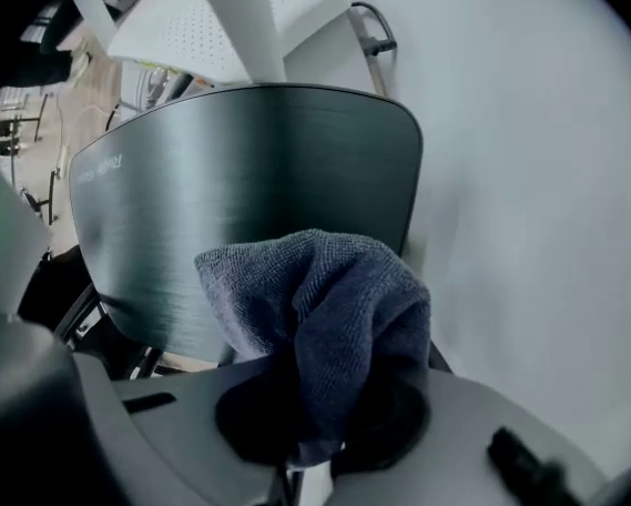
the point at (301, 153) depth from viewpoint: 66 millimetres
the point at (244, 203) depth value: 72 millimetres
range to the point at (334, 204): 74 millimetres
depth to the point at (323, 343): 66 millimetres
